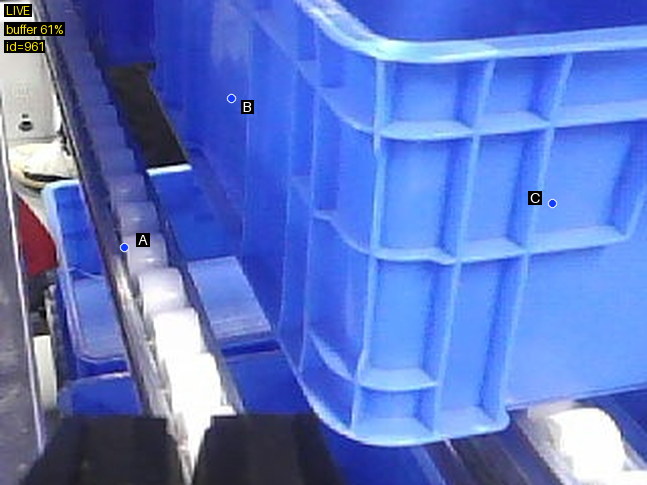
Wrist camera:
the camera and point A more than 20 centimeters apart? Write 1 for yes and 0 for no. 1
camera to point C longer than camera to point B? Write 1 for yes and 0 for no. 0
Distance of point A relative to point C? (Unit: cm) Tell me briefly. About 21.6 centimeters, straight-line.
